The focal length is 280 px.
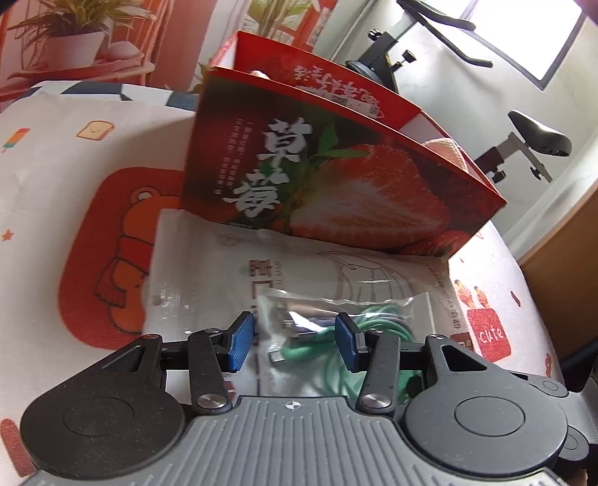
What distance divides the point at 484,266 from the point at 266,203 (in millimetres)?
408

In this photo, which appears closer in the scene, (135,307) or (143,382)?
(143,382)

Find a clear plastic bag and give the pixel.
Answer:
(283, 310)

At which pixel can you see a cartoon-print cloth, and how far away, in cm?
(93,224), 18.2 cm

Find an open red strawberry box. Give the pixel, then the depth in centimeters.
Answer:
(336, 186), 20.6 centimeters

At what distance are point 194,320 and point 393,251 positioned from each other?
208 millimetres

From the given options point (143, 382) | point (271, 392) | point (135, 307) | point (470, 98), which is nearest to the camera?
point (143, 382)

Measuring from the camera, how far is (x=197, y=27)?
49.0 centimetres

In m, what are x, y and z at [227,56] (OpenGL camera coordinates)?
(-0.060, 0.178, -0.204)

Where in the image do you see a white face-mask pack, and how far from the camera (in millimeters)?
[232,269], 194 millimeters

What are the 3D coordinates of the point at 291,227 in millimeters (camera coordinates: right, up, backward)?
(-2, 21, -236)

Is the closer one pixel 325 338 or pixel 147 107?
pixel 325 338

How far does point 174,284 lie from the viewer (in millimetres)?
169

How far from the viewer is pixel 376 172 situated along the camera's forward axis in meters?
0.197

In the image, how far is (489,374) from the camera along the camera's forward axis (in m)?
0.060

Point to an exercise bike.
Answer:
(534, 138)

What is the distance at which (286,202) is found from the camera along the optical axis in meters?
0.215

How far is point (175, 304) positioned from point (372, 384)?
0.133 meters

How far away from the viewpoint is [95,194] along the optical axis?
198 millimetres

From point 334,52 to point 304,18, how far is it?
63.2cm

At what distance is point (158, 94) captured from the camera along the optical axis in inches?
13.85

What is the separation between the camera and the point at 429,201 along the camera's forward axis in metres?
0.224
